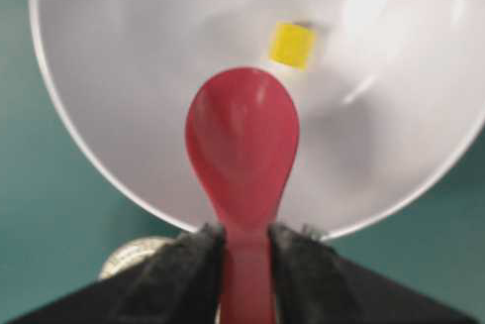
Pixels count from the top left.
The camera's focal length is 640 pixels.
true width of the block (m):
0.016
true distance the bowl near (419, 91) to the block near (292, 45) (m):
0.051
